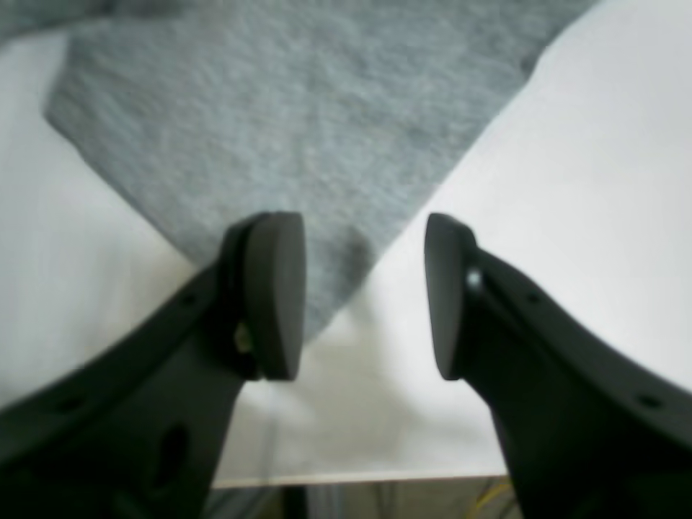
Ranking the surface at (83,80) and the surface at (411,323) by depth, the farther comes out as the surface at (83,80).
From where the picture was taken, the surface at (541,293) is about 77mm away.
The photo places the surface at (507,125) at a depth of 167mm.
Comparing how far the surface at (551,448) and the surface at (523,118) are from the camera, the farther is the surface at (523,118).
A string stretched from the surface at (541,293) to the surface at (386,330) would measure 88mm.
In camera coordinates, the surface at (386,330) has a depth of 159mm.
